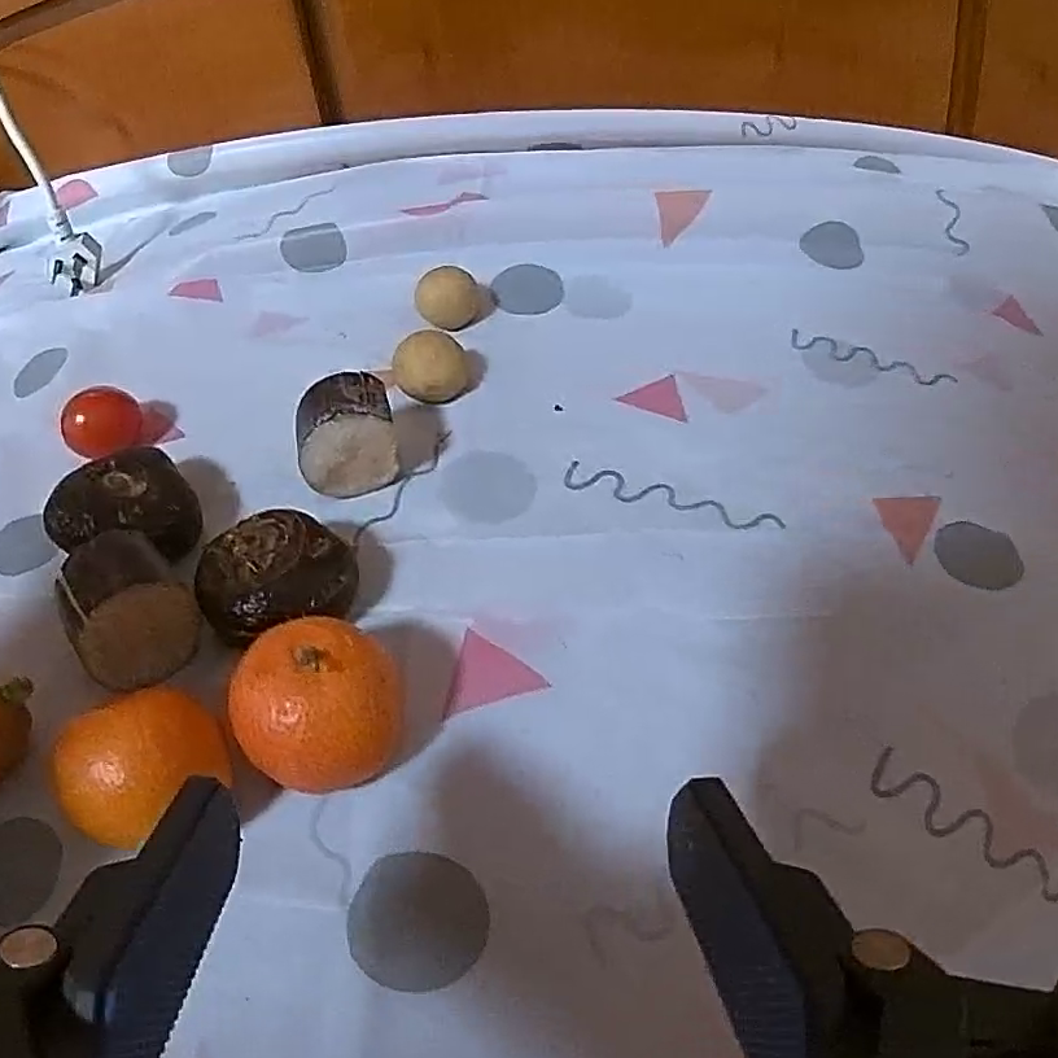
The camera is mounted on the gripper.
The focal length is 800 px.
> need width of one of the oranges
approx. 3.9 cm
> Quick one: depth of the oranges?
approx. 16.1 cm
